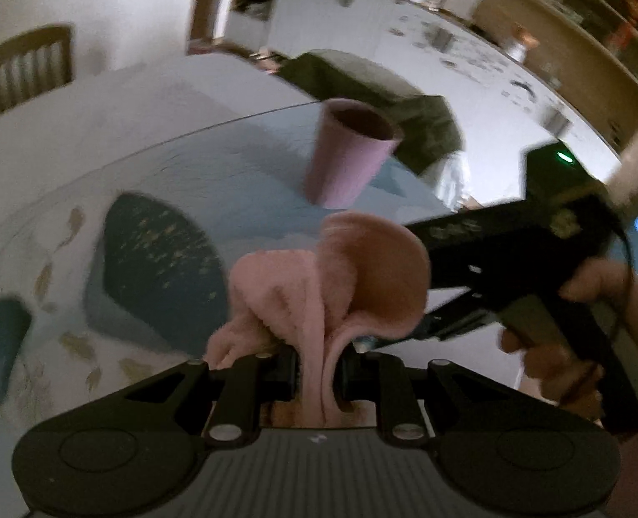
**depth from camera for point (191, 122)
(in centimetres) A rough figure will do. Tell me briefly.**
The camera is 36 centimetres from point (191, 122).

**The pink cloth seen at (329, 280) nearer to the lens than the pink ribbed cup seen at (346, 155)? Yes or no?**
Yes

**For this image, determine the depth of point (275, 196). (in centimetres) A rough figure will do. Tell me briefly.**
It's 32 centimetres away.

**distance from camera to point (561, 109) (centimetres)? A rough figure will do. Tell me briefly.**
115 centimetres.

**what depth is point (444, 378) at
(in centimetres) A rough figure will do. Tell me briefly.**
I'd say 8 centimetres.

